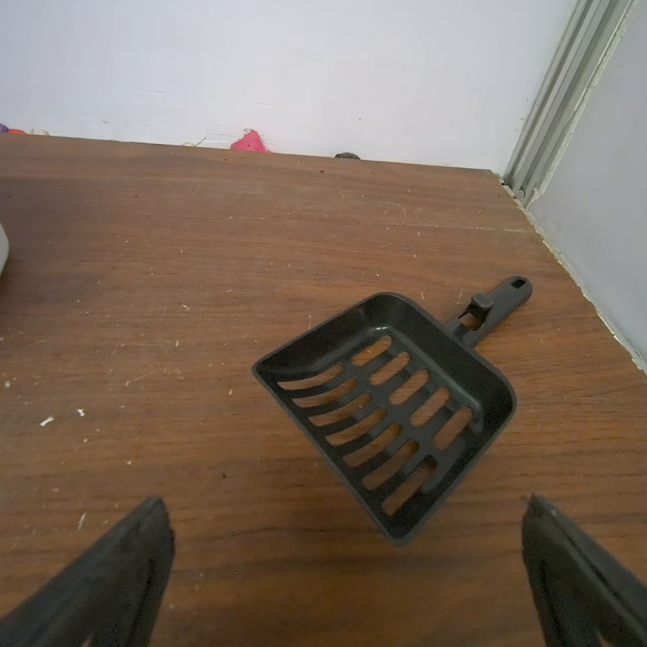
Q1. Is the black slotted scoop left or right of the robot hand?
(A) right (B) left
A1. A

Q2. Can you tell how far the black slotted scoop is from the camera?
(A) 21 centimetres (B) 12 centimetres
A2. A

